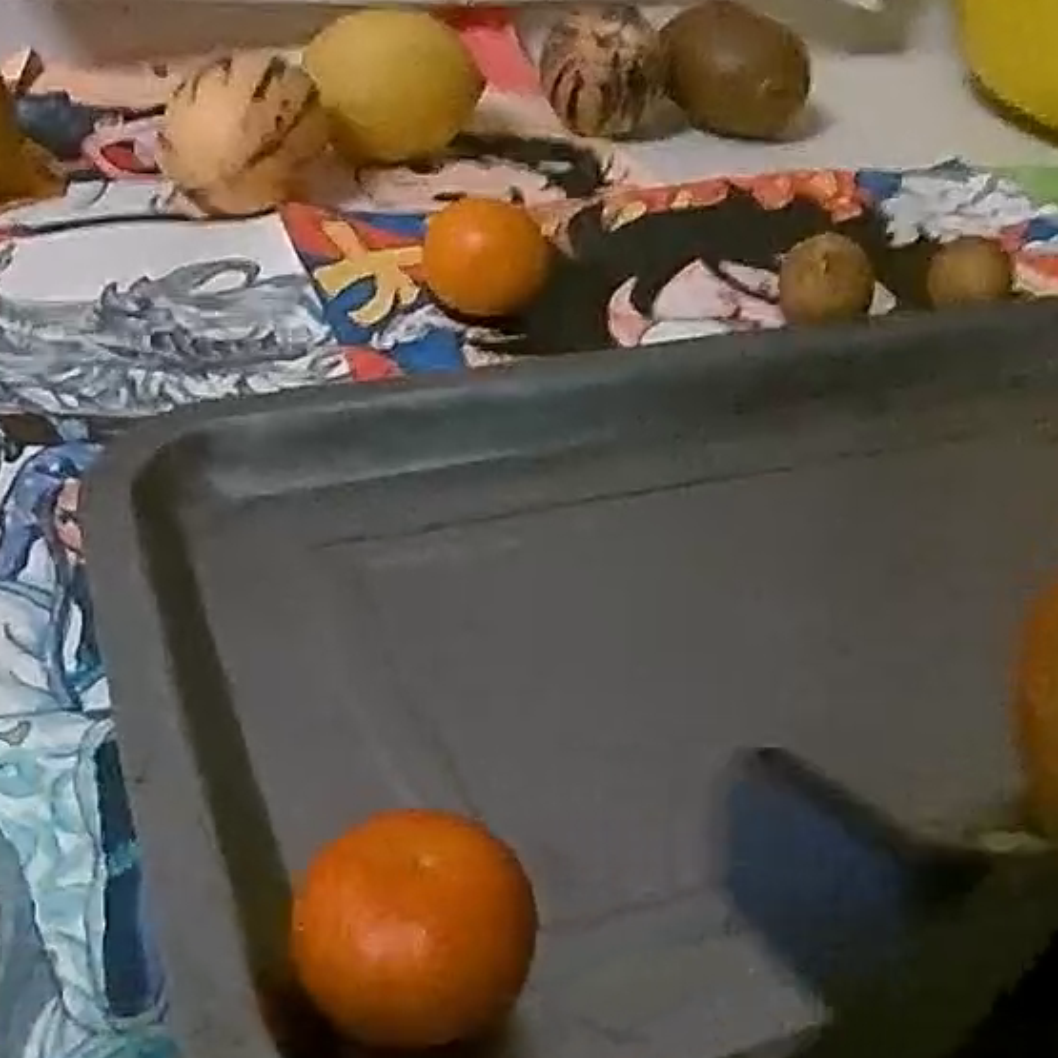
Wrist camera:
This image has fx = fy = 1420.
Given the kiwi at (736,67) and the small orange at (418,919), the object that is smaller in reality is the small orange.
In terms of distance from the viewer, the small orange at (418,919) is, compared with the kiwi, closer.
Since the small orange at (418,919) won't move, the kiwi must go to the left in the image to meet it.
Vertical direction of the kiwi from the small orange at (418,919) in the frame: up
